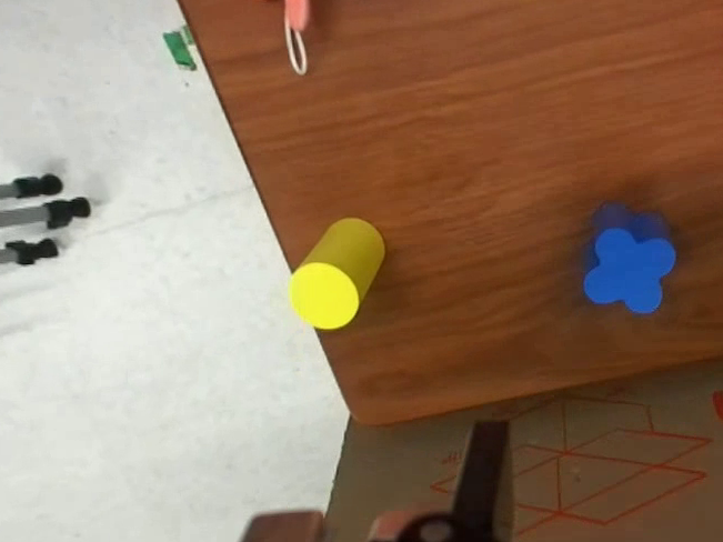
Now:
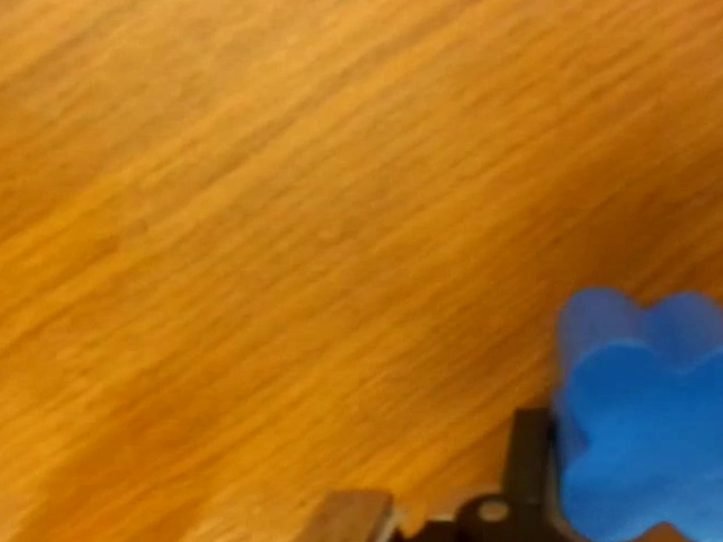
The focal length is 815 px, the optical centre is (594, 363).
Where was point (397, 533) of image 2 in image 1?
on the gripper
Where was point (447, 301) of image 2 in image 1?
[583, 171]
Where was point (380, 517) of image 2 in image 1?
on the gripper
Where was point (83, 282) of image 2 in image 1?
[439, 110]
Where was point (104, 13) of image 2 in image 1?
[496, 9]
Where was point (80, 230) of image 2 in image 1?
[447, 88]
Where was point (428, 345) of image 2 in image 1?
[568, 187]
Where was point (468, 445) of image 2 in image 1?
[567, 235]
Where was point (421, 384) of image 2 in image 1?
[559, 202]
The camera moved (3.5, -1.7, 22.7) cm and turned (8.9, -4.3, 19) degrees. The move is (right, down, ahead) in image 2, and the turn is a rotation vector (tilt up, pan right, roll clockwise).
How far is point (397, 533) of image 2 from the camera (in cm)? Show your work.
Same point in image 1: it moves with the camera, so can't triangulate
Depth by eye ≈ 11.5 cm
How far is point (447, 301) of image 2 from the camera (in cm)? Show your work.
Same point in image 1: (583, 171)
Lens distortion: small
Corrected for the turn = (583, 171) rotated by (-8.9, 4.3, -19) degrees = (603, 302)
Shift in x = 603 - 447 = 156 px
Pixels from centre = 603 - 594 = 9 px
Depth = (focal length × move right - pixels from centre × move ahead) / shift = (815 × 3.5 - 9 × 22.7) / 156 = (2852.5 - 204.3) / 156 = 2648.2 / 156 = 17.0 cm
